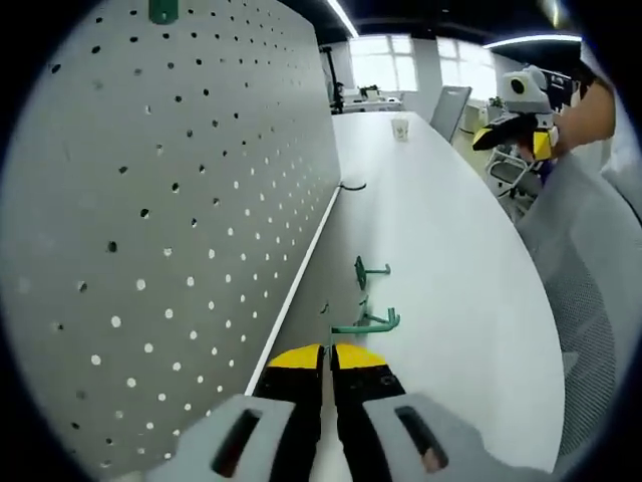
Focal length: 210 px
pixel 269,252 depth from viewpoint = 20.4 cm
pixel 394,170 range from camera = 49.3 cm
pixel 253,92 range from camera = 14.7 cm
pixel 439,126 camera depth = 80.8 cm
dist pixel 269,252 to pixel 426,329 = 18.0 cm
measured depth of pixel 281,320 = 22.8 cm
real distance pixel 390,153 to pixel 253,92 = 55.1 cm
